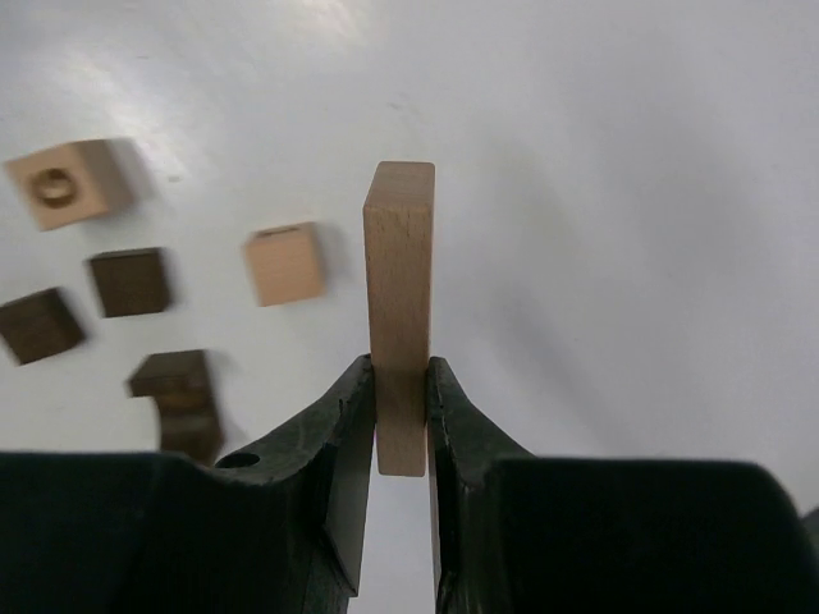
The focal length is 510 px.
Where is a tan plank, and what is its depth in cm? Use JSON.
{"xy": [399, 204], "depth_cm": 11.2}
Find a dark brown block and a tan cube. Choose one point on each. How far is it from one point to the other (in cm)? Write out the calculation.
Dark brown block: pixel (39, 326), depth ~ 23.9 cm
Tan cube: pixel (283, 255), depth ~ 22.6 cm
Difference across the image ~ 12.6 cm
Depth difference = 23.9 - 22.6 = 1.3 cm
Total distance = sqrt(difference across the image**2 + depth difference**2) = sqrt(12.6**2 + 1.3**2) = 12.7 cm
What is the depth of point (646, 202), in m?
0.27
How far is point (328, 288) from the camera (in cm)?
26.4
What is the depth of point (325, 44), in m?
0.22
